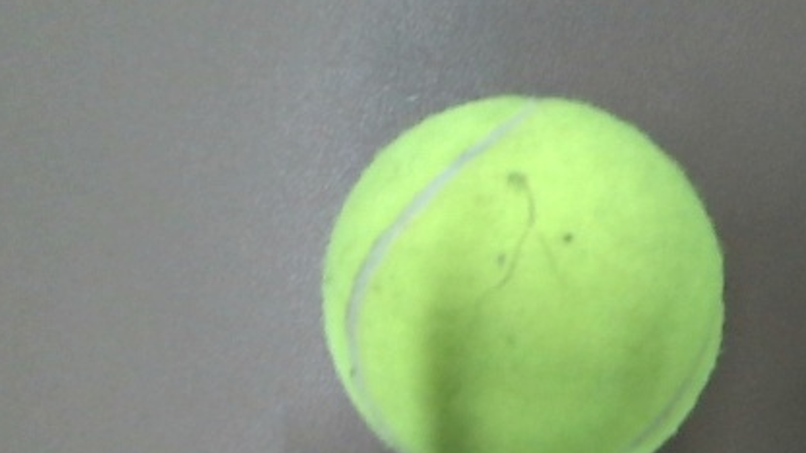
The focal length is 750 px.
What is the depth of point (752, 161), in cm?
15.1
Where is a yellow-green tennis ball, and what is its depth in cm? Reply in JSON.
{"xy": [524, 270], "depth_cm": 10.3}
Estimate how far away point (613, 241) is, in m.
0.105
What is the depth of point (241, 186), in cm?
15.6
